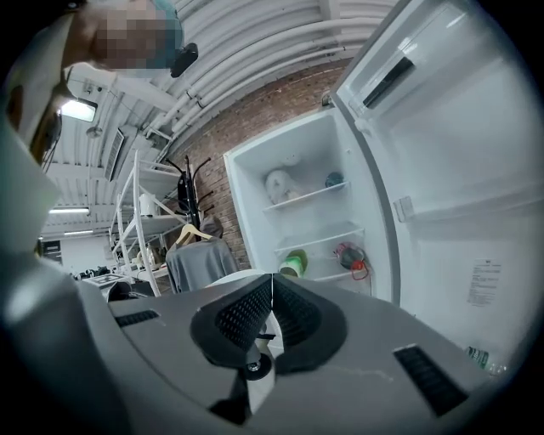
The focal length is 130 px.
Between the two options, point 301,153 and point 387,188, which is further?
point 301,153

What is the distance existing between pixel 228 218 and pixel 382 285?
1170 millimetres

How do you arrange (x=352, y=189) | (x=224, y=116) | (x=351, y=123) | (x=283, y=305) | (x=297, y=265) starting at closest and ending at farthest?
(x=283, y=305), (x=351, y=123), (x=352, y=189), (x=297, y=265), (x=224, y=116)

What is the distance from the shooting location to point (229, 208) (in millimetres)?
1150

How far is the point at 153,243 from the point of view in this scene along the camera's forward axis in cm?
168.8

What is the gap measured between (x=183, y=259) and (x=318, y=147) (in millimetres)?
947

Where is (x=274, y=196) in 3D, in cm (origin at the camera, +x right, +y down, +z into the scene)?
(1.0, -10.0, 69.6)

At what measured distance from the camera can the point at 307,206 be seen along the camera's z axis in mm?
782

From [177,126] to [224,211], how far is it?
3.812ft

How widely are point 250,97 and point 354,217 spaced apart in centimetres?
146.5

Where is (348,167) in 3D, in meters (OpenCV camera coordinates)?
(0.286, -0.179, 0.431)

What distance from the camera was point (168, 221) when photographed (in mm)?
1067

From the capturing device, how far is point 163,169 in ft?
3.145

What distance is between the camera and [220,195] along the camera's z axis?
1.190 m

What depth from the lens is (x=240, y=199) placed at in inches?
18.52

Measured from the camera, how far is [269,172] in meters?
0.661

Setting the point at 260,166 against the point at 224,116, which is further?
the point at 224,116
